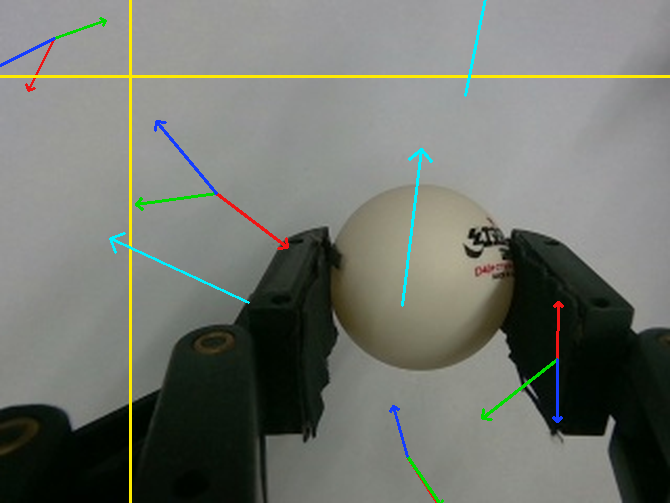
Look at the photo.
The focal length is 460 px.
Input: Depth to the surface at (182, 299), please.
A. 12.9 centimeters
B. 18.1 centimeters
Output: B
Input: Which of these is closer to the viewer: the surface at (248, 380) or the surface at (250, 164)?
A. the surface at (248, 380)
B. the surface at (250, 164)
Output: A
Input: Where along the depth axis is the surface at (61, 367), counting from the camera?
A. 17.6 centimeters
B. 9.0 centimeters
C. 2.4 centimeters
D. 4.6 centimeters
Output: A
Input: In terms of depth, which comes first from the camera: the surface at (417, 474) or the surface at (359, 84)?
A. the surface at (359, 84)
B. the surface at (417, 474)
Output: B
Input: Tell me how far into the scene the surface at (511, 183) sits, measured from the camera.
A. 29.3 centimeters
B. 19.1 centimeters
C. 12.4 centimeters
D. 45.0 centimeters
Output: B
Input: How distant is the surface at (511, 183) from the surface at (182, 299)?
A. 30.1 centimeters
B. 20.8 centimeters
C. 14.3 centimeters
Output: C
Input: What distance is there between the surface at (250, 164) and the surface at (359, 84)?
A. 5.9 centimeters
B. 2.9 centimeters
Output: A
